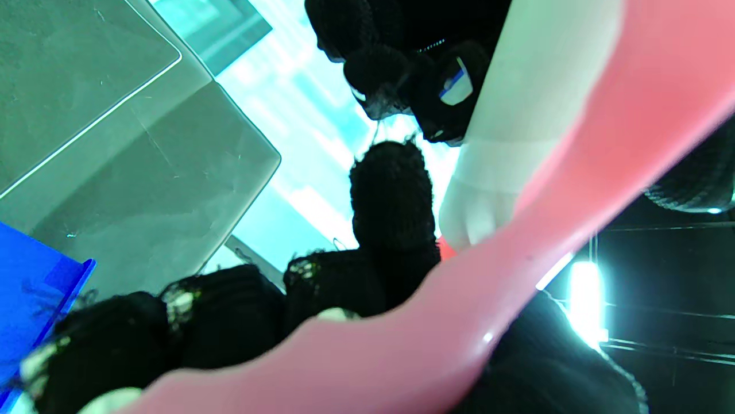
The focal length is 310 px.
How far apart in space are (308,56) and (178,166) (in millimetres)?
354

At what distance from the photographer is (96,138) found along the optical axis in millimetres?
383

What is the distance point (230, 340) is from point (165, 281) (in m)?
0.41

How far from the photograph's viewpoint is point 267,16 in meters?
0.59

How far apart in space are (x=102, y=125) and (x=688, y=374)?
2927mm

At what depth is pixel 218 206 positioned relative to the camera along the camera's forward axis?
46.9cm

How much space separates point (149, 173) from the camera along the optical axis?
1.363 ft

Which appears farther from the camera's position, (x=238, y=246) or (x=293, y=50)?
(x=293, y=50)

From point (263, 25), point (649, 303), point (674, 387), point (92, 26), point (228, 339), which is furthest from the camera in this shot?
point (649, 303)

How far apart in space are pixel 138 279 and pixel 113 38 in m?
0.32

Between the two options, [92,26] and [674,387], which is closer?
[92,26]

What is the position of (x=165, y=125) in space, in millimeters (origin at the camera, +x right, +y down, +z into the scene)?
(-269, -122, 437)

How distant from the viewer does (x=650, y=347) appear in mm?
2030

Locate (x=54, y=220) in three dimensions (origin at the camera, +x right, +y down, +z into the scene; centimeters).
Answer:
(-34.1, 0.9, 34.8)

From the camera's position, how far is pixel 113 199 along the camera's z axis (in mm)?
387

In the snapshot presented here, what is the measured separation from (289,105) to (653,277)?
2.92 meters

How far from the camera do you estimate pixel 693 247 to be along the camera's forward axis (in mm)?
2186

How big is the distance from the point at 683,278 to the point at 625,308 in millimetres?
406

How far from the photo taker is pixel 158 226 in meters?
0.41

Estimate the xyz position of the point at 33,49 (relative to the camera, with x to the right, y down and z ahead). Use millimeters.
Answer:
(-375, -189, 354)

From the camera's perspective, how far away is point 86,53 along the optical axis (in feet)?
1.27

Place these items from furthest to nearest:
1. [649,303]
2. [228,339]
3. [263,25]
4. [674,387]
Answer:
[649,303]
[674,387]
[263,25]
[228,339]
